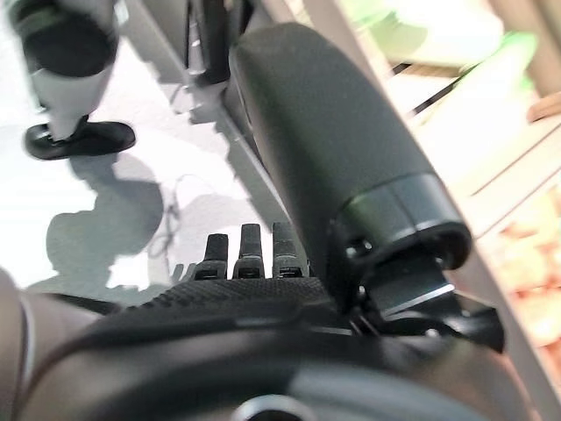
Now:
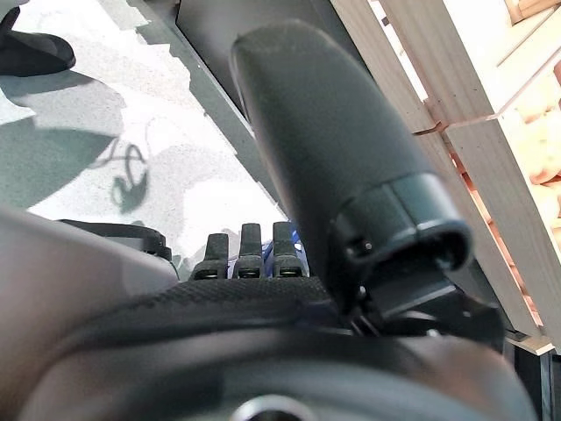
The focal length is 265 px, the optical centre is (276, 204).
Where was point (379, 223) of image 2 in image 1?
on the gripper
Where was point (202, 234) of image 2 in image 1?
hidden
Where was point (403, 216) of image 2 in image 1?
on the gripper
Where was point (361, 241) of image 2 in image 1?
on the gripper
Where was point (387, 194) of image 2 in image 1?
on the gripper
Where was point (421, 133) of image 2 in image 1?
hidden
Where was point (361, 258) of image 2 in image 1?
on the gripper
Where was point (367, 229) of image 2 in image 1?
on the gripper
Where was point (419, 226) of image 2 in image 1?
on the gripper
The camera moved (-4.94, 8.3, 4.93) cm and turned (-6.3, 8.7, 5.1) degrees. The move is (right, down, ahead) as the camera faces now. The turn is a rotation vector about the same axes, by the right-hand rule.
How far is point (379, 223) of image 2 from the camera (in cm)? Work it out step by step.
In image 1: it moves with the camera, so can't triangulate
Depth ≈ 5.5 cm
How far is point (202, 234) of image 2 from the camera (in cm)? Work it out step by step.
In image 1: hidden, so can't triangulate
Depth ≈ 54.3 cm
